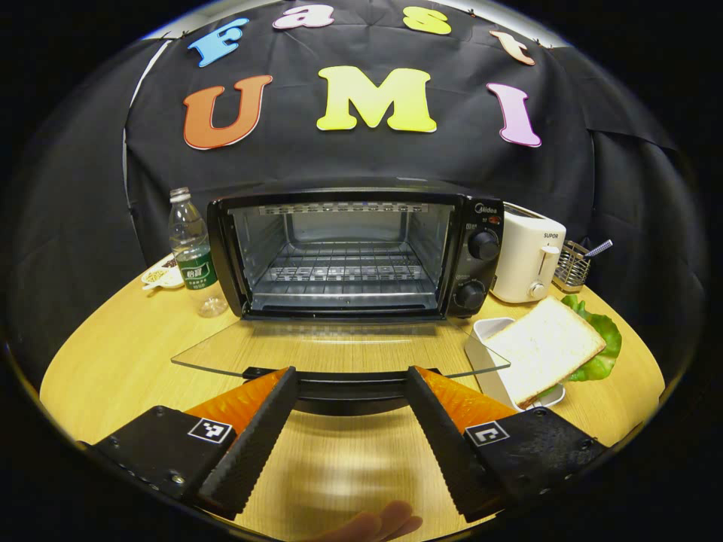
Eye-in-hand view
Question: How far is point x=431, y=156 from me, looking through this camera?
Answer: 0.572m

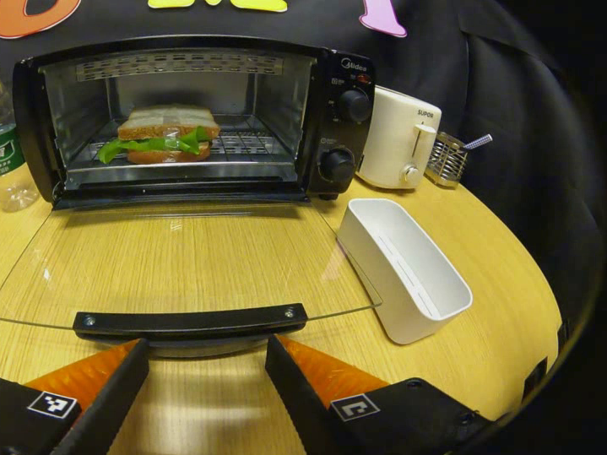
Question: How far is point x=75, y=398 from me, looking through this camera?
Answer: 0.051m

